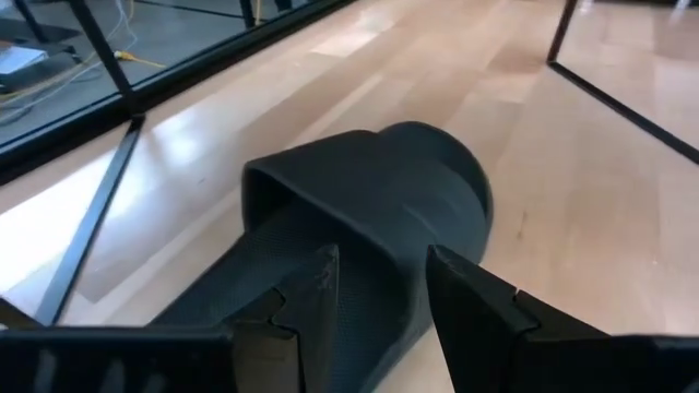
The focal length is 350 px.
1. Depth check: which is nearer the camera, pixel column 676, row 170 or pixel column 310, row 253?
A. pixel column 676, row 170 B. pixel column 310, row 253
B.
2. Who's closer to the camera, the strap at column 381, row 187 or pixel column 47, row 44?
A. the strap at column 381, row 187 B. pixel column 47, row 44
A.
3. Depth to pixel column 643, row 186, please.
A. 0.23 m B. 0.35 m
A.
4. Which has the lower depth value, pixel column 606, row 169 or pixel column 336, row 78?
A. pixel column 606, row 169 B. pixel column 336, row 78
A.
